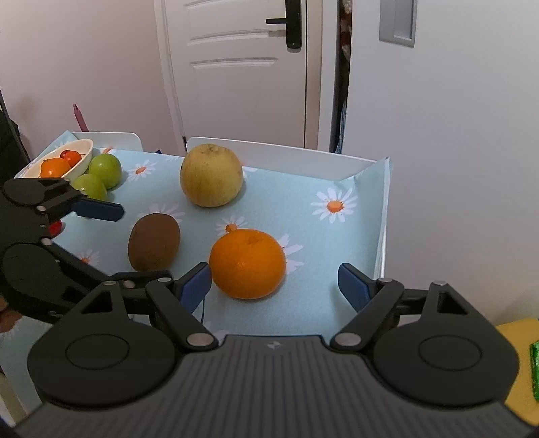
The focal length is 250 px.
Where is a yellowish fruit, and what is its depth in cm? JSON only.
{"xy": [210, 172], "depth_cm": 24.7}
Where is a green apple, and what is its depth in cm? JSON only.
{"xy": [105, 166], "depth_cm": 29.3}
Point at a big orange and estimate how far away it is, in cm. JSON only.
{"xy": [248, 262], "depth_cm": 17.2}
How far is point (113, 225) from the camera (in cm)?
26.0
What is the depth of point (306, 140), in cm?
123.8
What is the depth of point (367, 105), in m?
0.300
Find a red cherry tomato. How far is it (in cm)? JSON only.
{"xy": [71, 157], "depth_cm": 35.1}
